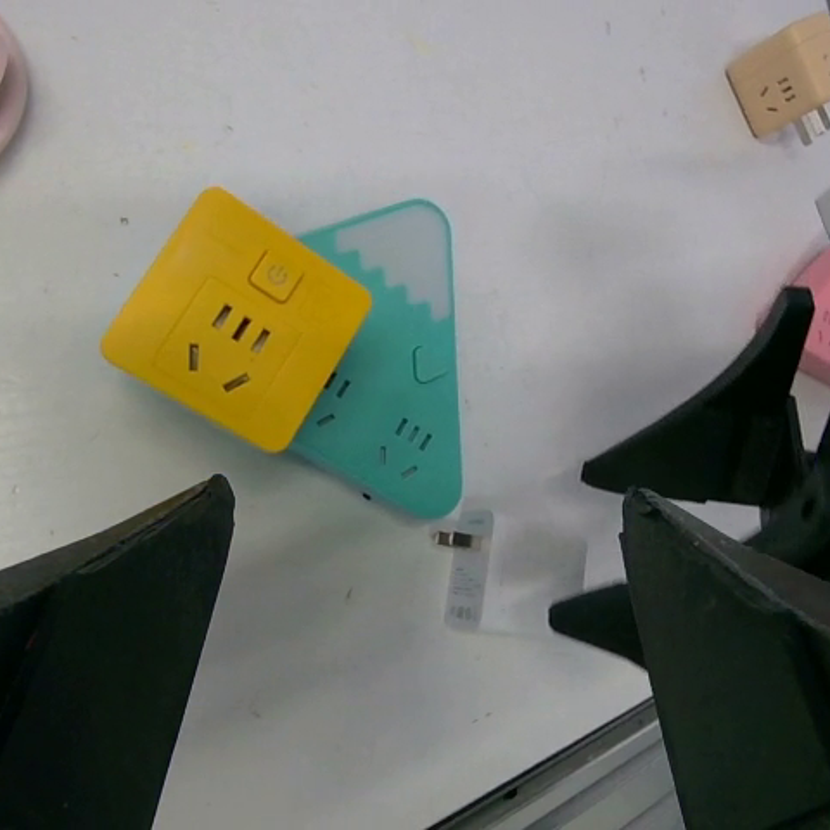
(1) In a mirror-image copy of the picture, is the yellow cube socket at (236,343) farther right than the teal triangular socket at (395,372)?
Solution: Yes
(2) Suppose this picture is shown in a mirrored, selfie-style preview. Does the teal triangular socket at (395,372) appear on the right or left side of the yellow cube socket at (236,343)?
Solution: Left
